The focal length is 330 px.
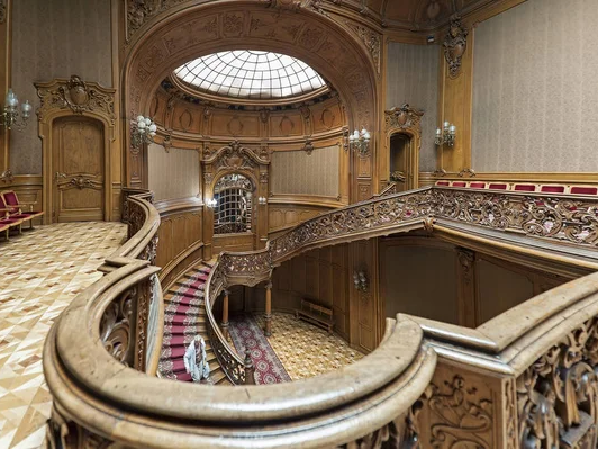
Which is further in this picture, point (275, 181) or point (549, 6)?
point (275, 181)

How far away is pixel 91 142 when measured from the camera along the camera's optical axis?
790 cm

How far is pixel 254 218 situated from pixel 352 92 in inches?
270

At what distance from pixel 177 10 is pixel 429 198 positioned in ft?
25.5

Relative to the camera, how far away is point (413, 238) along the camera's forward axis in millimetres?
9077

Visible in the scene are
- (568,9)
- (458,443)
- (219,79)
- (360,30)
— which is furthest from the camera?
(219,79)

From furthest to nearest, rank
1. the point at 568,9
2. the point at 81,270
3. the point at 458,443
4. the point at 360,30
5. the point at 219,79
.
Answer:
the point at 219,79, the point at 360,30, the point at 568,9, the point at 81,270, the point at 458,443

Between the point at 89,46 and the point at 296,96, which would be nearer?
the point at 89,46

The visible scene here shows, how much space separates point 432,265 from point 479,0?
24.1 ft

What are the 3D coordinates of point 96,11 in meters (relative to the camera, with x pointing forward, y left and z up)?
(7.67, 4.73, 4.96)

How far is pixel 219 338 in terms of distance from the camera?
798 centimetres

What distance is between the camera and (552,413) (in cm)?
127

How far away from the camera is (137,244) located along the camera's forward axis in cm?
283

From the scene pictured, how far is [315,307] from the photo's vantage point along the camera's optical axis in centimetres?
1280

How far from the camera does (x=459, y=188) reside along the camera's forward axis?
20.1ft

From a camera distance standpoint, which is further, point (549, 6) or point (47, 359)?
point (549, 6)

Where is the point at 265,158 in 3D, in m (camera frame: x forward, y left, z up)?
(14.52, 1.47, 2.96)

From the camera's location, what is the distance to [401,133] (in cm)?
1040

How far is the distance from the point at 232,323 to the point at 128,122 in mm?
8367

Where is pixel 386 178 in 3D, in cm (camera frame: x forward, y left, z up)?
(1019, -275, 145)

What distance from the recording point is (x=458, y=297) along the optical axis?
7827 millimetres

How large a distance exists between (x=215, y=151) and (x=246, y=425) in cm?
1383

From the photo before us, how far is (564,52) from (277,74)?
961cm
